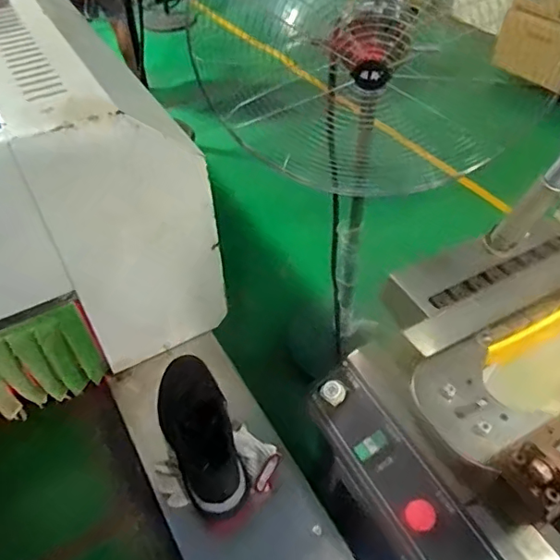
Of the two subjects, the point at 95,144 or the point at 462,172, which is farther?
the point at 462,172

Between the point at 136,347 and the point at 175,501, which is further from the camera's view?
the point at 136,347

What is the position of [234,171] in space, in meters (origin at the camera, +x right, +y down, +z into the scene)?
(-0.206, -0.489, 2.375)

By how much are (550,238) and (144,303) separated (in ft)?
2.482

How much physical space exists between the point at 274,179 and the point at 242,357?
0.910 m

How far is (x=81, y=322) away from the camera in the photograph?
3.030 ft

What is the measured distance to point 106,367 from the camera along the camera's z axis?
1.008 m

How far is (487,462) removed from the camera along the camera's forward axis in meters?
0.654

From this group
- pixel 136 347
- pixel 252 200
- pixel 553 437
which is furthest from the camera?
pixel 252 200

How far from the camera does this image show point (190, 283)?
1000 millimetres

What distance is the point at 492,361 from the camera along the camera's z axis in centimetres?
81.2

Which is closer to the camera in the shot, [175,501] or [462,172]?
[175,501]

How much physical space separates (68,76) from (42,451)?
2.167 ft

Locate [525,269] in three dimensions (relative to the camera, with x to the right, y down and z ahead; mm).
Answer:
(422, -18, 908)

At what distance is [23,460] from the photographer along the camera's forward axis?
96.3cm

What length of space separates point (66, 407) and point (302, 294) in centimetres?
95.4

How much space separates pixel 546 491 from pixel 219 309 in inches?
26.29

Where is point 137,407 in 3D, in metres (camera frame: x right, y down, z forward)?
(-0.280, 0.249, 1.034)

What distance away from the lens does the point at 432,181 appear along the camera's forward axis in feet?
4.326

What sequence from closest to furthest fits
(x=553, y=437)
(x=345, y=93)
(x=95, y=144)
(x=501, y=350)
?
(x=553, y=437), (x=95, y=144), (x=501, y=350), (x=345, y=93)

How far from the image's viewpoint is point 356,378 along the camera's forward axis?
87.0 cm

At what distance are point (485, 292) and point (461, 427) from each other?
258 millimetres

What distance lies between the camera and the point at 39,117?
0.717 metres
